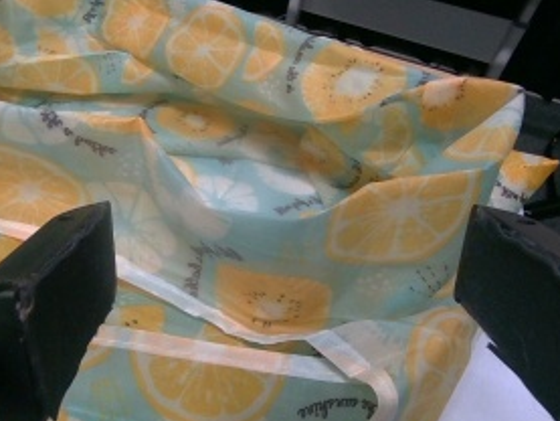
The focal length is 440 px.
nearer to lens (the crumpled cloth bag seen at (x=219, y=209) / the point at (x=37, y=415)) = The point at (x=37, y=415)
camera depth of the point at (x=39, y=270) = 6.4 centimeters
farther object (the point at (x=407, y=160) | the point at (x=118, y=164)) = The point at (x=407, y=160)
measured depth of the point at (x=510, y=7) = 153.3 centimeters
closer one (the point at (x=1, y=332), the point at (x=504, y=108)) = The point at (x=1, y=332)
